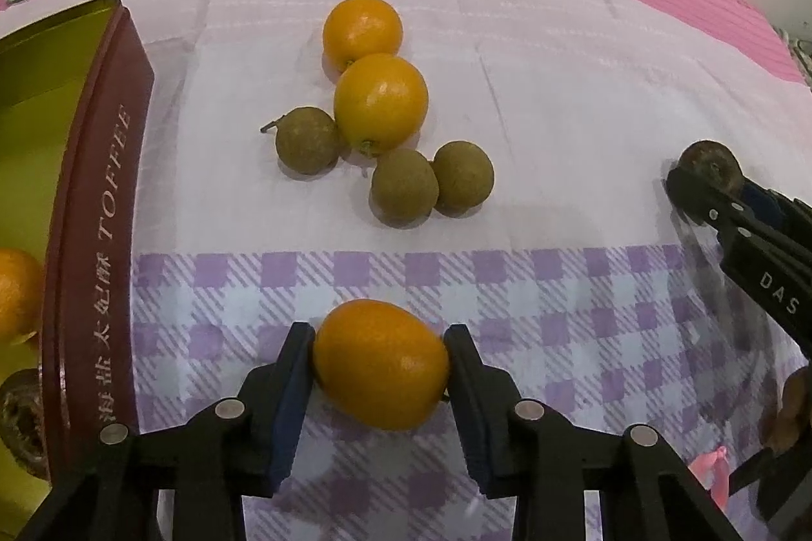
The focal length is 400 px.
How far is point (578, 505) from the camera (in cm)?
4.7
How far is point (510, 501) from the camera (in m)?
0.109
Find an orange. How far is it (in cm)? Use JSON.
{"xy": [381, 365], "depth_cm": 9.7}
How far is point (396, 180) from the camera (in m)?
0.134
